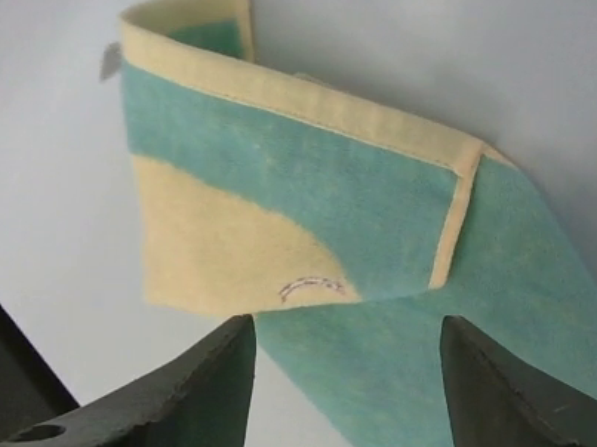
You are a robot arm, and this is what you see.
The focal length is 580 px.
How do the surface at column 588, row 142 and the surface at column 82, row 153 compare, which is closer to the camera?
the surface at column 588, row 142

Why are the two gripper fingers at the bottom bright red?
They're black, not red.

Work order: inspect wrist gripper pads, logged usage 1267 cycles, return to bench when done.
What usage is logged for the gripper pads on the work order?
1267 cycles

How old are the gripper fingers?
Can't tell their age from a photo.

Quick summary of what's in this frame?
A partly folded teal and yellow cloth lies on a pale surface, with two gripper fingers at the bottom edge.

